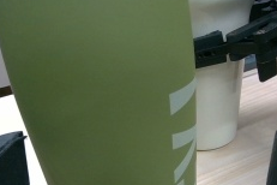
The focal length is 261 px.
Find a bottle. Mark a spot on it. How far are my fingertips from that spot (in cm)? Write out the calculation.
Where the fingertips would meet: at (149, 138), depth ≈ 11.4 cm
Bottle: at (106, 114), depth ≈ 7.7 cm
Forward = object depth − fingertip depth = 7.7 − 11.4 = -3.7 cm
Right of the fingertips ≈ -1.6 cm
Down from the fingertips ≈ -0.9 cm
Straight-line distance = √(forward² + right² + down²) = √((-3.7)² + (-1.6)² + (-0.9)²) = 4.1 cm
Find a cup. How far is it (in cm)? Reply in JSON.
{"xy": [222, 78], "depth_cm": 22.8}
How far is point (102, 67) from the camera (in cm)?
7.2
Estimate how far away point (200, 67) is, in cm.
22.2
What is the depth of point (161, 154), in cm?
8.8
